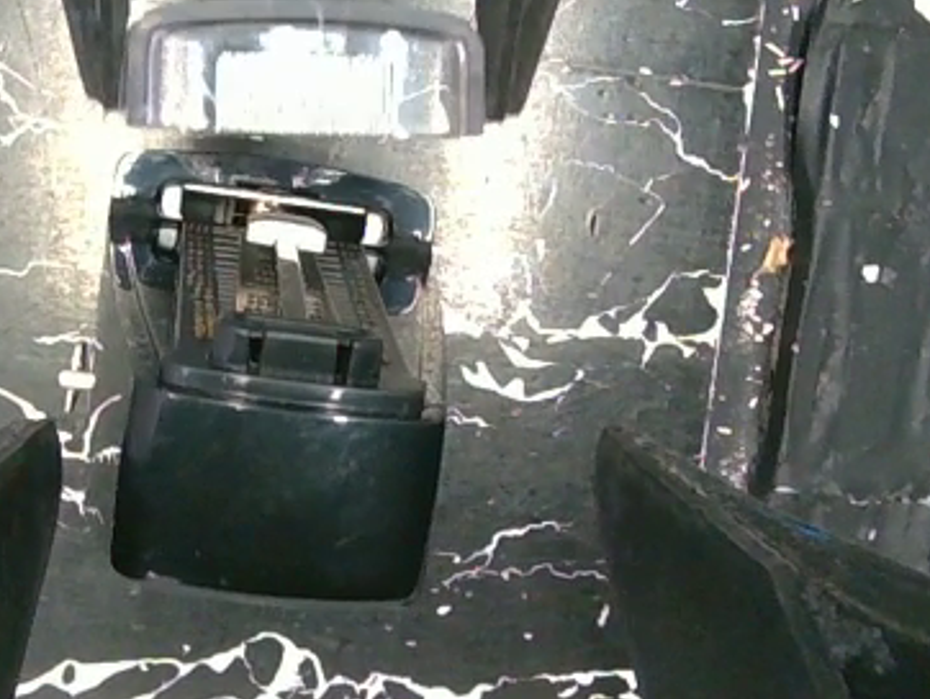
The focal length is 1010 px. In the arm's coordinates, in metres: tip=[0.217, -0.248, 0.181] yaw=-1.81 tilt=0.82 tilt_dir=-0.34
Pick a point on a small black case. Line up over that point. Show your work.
Small black case: at (276, 476)
Where the gripper would land: (325, 449)
Offset right in the picture ≈ -0.009 m
Offset up in the picture ≈ 0.003 m
Picture right, in the arm's axes = (cos(yaw), sin(yaw)) = (cos(-1.81), sin(-1.81)) = (-0.237, -0.972)
Picture up, in the arm's axes = (-sin(yaw), cos(yaw)) = (0.972, -0.237)
Move = offset right × picture right + offset up × picture up = -0.009 × (-0.237, -0.972) + 0.003 × (0.972, -0.237) = (0.005, 0.008) m
Target = tip + move = (0.217, -0.248) + (0.005, 0.008) = (0.222, -0.240) m
Distance to move = √(0.005² + 0.008²) = 0.009 m
Lined up already (within 0.02 m)? 0.009 < 0.02, so yes
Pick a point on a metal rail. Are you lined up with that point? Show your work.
Metal rail: at (921, 88)
Where the gripper would land: (325, 449)
Offset right in the picture ≈ 0.215 m
Offset up in the picture ≈ 0.088 m
Picture right, in the arm's axes = (cos(yaw), sin(yaw)) = (cos(-1.81), sin(-1.81)) = (-0.237, -0.972)
Picture up, in the arm's axes = (-sin(yaw), cos(yaw)) = (0.972, -0.237)
Move = offset right × picture right + offset up × picture up = 0.215 × (-0.237, -0.972) + 0.088 × (0.972, -0.237) = (0.035, -0.230) m
Target = tip + move = (0.217, -0.248) + (0.035, -0.230) = (0.252, -0.478) m
Distance to move = √(0.035² + (-0.230)²) = 0.233 m
Lined up (within 0.02 m)? 0.233 ≥ 0.02, so no
